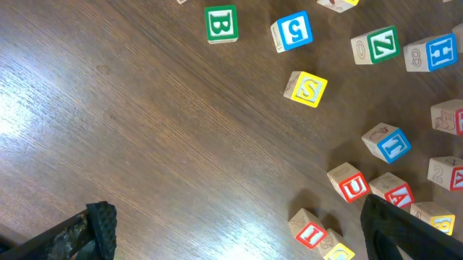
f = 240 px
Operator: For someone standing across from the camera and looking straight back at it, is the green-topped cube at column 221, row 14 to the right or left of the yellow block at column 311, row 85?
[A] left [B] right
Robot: [B]
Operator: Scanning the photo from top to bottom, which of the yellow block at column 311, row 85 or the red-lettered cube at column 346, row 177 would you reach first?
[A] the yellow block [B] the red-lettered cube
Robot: [A]
